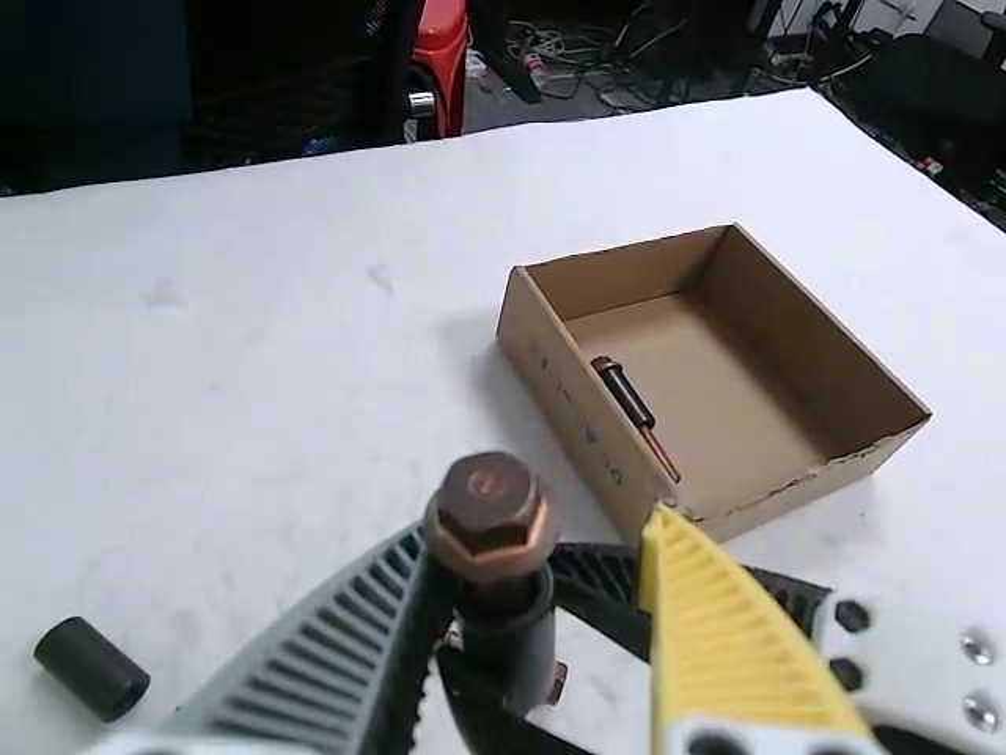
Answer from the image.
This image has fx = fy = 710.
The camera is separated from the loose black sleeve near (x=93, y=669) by 23.5cm.
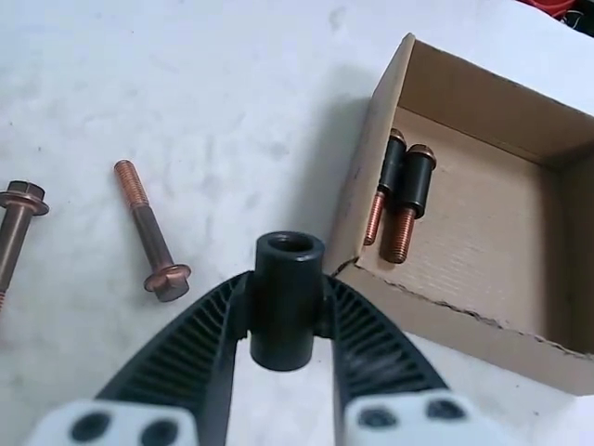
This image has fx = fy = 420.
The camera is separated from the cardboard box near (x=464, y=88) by 25.8cm.
